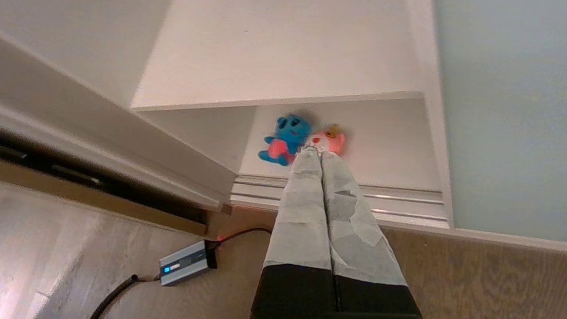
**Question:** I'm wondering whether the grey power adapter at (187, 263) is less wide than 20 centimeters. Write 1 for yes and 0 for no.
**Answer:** 1

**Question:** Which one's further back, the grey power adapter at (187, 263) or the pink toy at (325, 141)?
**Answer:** The farther one is the grey power adapter.

